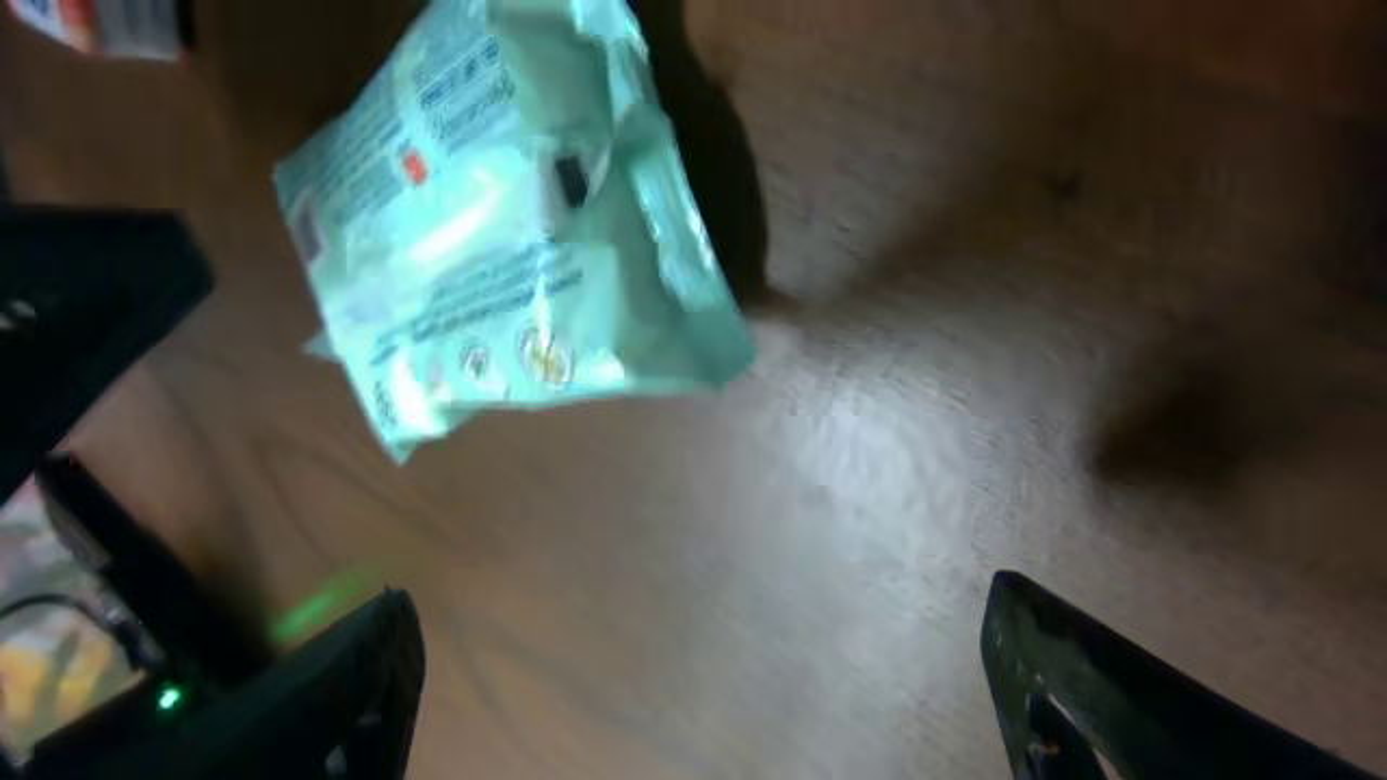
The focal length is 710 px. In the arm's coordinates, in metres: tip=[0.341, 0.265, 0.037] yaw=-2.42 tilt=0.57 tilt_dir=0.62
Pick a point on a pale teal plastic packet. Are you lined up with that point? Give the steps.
Pale teal plastic packet: pixel (488, 206)
Going straight down, the gripper lands at: (827, 491)
Gap right in the image ≈ -0.052 m
Gap up in the image ≈ 0.053 m
Image right, in the arm's axes = (cos(yaw), sin(yaw)) = (cos(-2.42), sin(-2.42)) = (-0.751, -0.661)
Image up, in the arm's axes = (-sin(yaw), cos(yaw)) = (0.661, -0.751)
Move = gap right × image right + gap up × image up = -0.052 × (-0.751, -0.661) + 0.053 × (0.661, -0.751) = (0.074, -0.005) m
New position = tip + move = (0.341, 0.265) + (0.074, -0.005) = (0.415, 0.260) m
Length of the move = √(0.074² + (-0.005)²) = 0.074 m
Lined up (within 0.02 m)? 0.074 ≥ 0.02, so no
